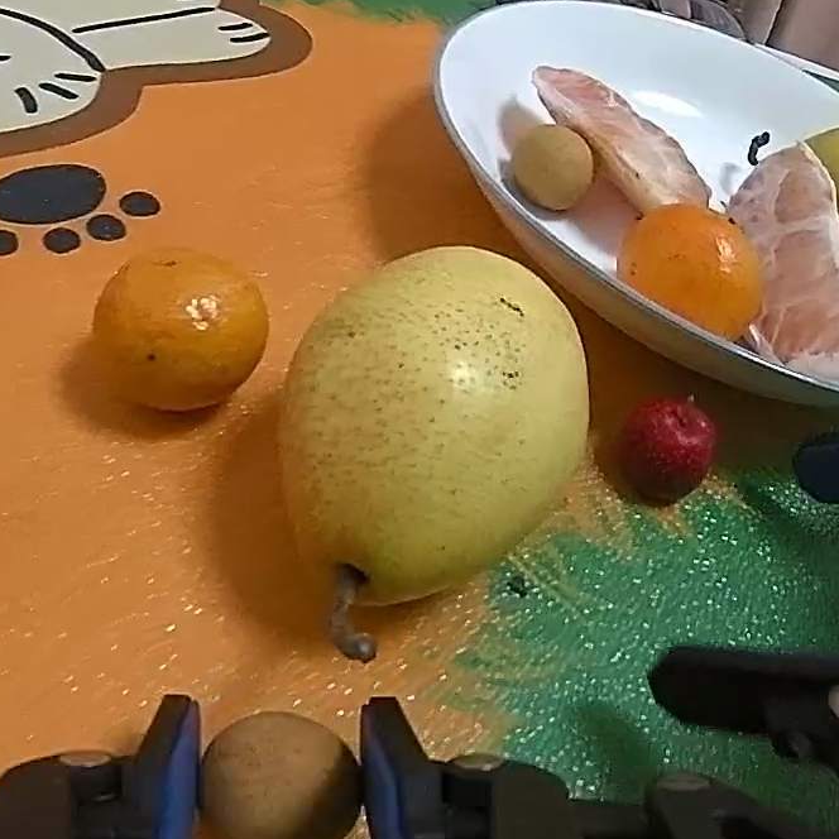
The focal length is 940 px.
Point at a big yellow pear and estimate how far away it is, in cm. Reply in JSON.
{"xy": [436, 392], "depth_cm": 16.4}
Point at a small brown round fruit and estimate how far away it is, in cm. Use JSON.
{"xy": [282, 786], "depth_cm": 14.0}
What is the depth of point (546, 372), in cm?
17.3
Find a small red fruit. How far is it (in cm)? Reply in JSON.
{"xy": [669, 437], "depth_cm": 21.2}
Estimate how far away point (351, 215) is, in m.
0.278
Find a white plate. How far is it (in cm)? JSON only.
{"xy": [704, 84], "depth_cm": 31.7}
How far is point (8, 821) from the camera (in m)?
0.090
